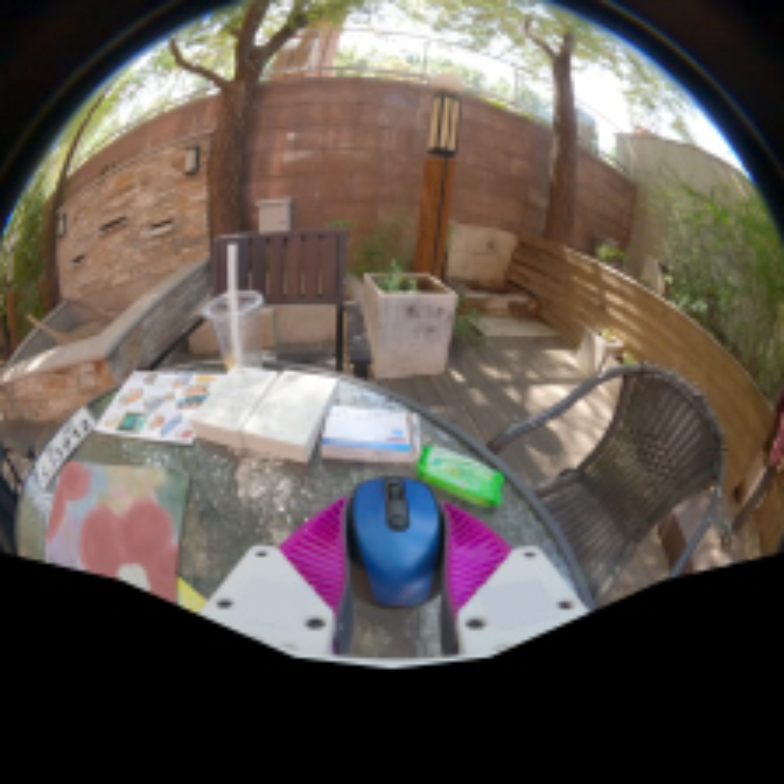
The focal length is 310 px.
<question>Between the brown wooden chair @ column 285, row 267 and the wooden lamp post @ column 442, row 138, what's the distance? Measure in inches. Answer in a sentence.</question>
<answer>The brown wooden chair @ column 285, row 267 and the wooden lamp post @ column 442, row 138 sit about 57.7 inches from each other.</answer>
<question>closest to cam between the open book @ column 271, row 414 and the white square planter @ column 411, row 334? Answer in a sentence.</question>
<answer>Of the open book @ column 271, row 414 and the white square planter @ column 411, row 334, the lower depth value goes to the open book.</answer>
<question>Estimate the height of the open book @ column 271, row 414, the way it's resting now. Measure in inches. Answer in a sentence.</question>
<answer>As it sits, the open book @ column 271, row 414 is 1.1 inches tall.</answer>
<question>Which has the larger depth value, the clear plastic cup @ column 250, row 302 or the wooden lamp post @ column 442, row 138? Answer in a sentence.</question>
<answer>Of the clear plastic cup @ column 250, row 302 and the wooden lamp post @ column 442, row 138, the camera is farther from the wooden lamp post.</answer>
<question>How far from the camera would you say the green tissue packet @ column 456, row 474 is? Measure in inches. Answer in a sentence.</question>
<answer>The camera sees the green tissue packet @ column 456, row 474 at a depth of 11.4 inches.</answer>
